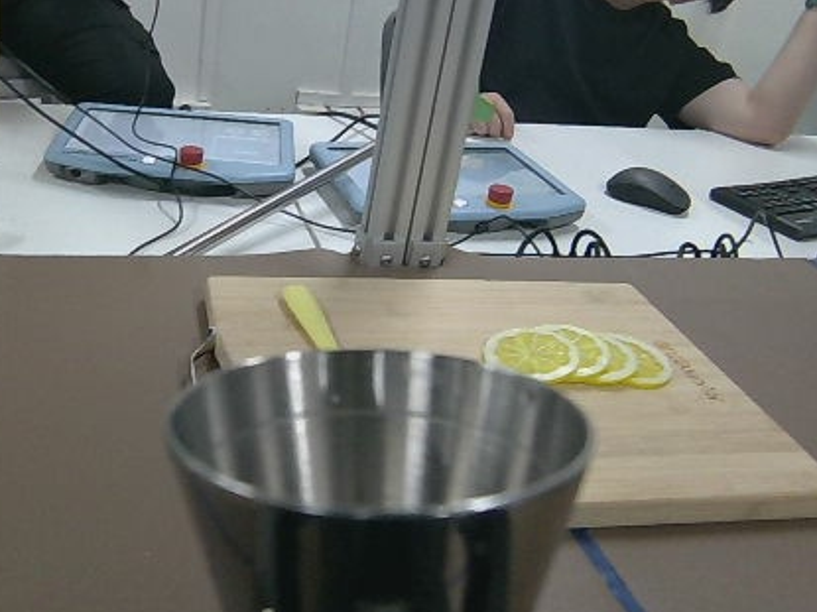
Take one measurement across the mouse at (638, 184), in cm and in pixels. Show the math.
Real size ≈ 10.3 cm
Endpoints: (610, 177), (690, 199)
Size in pixels = √((690 − 610)² + (199 − 177)²) = 83 px
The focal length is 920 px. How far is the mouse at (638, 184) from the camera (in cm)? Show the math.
Distance = focal length × real size / size in pixels = 920 × 10.3 / 83 = 114.2 cm
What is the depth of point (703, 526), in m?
0.480
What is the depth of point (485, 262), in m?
0.727
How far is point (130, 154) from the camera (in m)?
1.082
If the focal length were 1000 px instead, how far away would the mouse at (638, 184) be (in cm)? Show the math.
Distance = focal length × real size / size in pixels = 1000 × 10.3 / 83 = 124.1 cm
